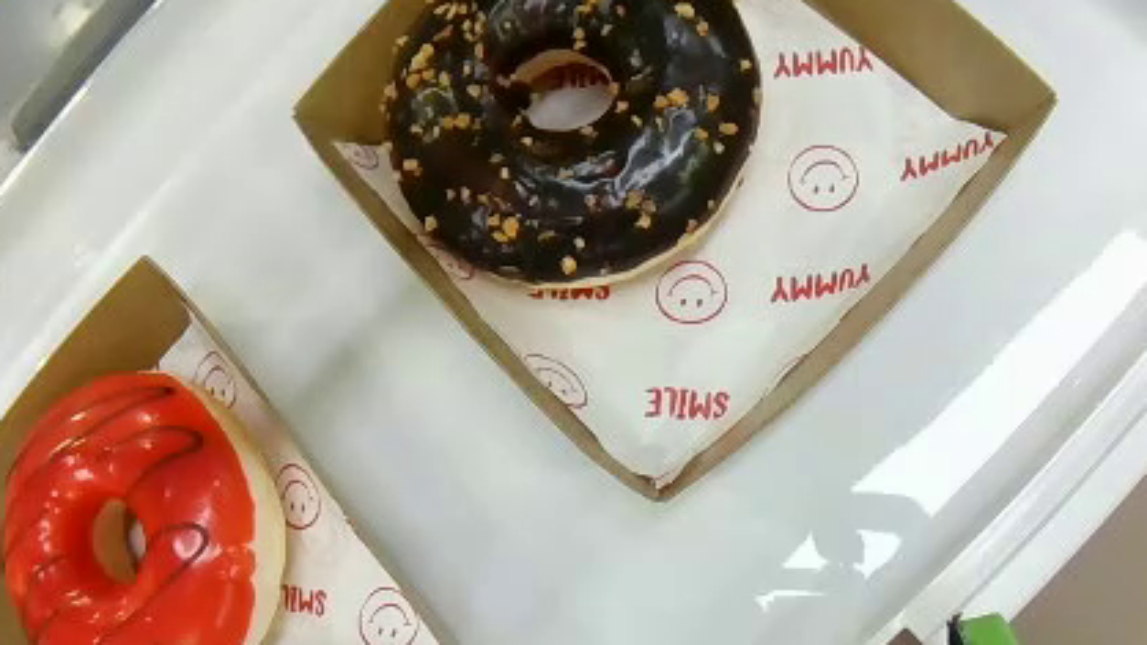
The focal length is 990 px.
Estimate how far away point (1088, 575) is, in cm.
23.3
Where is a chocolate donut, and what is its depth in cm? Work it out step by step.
Position in the image: (530, 204)
Edges: (392, 131), (758, 79)
Apparent size = √((758 - 392)² + (131 - 79)²) = 370 px
True size ≈ 9.2 cm
Distance from the camera = focal length · true size / apparent size = 990 · 9.2 / 370 = 24.6 cm
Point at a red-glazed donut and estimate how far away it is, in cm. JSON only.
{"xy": [146, 643], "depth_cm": 22.7}
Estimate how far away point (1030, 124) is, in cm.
23.6
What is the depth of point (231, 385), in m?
0.256
